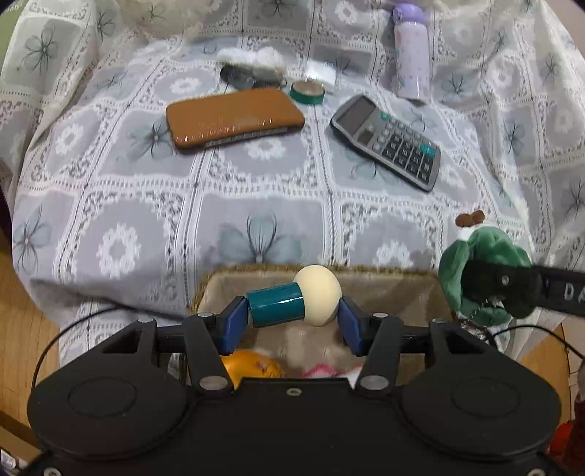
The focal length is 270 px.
The camera sees the brown case located at (234,119) at a depth of 0.26 m.
Judging by eye, the grey calculator located at (388,141) is 0.30 m from the camera.
A string stretched from the mushroom-shaped soft toy located at (296,302) to the lilac bottle located at (411,55) would measure 0.45 m.
